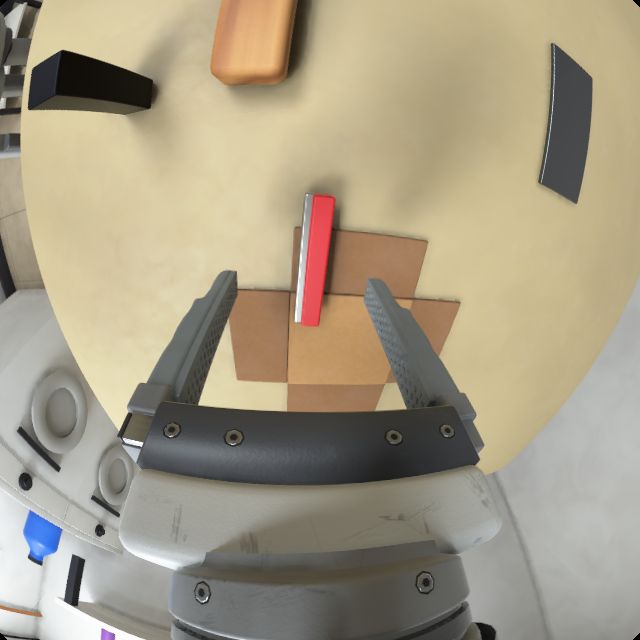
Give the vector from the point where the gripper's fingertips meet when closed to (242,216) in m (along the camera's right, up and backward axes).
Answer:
(-0.052, 0.063, -0.038)

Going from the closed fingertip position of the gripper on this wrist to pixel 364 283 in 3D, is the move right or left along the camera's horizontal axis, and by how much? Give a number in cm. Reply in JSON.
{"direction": "right", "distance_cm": 5.2}

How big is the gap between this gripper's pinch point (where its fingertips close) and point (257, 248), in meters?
0.079

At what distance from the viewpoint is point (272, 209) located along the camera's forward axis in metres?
0.203

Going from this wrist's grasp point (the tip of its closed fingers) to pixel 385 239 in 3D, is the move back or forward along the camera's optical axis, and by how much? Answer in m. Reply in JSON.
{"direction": "forward", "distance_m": 0.053}

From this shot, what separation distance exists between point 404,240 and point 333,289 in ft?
0.255

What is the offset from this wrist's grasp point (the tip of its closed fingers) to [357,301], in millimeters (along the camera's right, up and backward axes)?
(46, -4, -84)

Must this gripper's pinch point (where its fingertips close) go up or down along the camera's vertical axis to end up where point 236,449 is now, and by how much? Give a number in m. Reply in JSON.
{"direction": "down", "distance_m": 0.049}

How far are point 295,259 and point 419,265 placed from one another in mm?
114

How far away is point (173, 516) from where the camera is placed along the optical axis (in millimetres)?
35

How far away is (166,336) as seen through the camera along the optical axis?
264mm

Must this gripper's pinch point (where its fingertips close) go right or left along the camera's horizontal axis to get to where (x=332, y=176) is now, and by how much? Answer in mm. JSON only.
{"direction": "right", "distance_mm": 21}

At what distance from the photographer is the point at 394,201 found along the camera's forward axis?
205mm

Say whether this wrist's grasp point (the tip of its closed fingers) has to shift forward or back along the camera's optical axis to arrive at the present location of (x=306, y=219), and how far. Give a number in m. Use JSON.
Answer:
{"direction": "forward", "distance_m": 0.025}

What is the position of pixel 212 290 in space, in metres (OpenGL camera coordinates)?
(-0.056, 0.015, -0.132)

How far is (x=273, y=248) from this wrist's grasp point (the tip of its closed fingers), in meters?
0.074

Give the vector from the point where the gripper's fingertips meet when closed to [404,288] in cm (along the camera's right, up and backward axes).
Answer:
(9.2, 0.9, -8.1)

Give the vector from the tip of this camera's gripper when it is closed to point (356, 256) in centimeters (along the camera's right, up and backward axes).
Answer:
(4.3, 3.3, -6.1)

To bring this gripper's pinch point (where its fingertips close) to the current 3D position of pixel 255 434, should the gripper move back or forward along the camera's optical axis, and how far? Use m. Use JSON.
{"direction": "back", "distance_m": 0.111}

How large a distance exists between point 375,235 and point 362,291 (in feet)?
0.178
